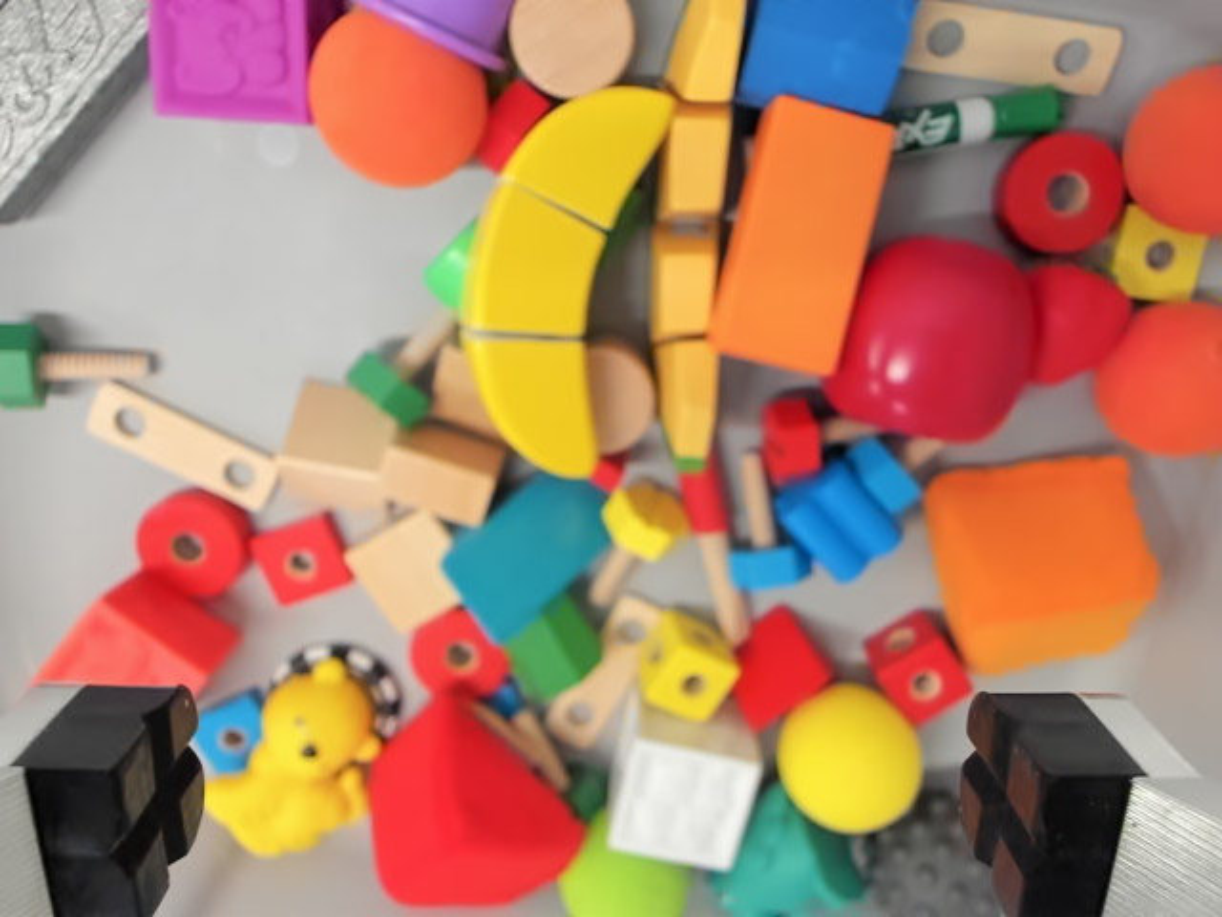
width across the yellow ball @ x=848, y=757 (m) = 0.058
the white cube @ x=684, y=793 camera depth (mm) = 415
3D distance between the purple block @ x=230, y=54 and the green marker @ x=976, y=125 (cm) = 26.8
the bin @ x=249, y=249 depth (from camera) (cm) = 40.6
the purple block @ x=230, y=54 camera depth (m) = 0.332
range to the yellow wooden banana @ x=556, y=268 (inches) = 13.3
